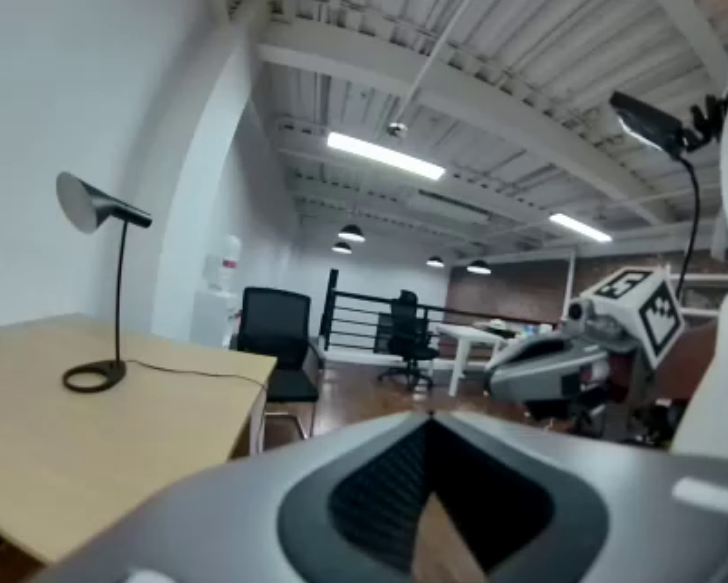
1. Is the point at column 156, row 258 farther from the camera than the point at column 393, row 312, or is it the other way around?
the point at column 393, row 312
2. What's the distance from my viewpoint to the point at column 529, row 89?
~1.57 m
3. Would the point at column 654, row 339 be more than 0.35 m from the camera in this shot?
no
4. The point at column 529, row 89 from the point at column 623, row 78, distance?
~0.73 m
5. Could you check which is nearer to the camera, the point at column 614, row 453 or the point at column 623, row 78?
the point at column 614, row 453
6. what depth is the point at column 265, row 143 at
~2.85 m
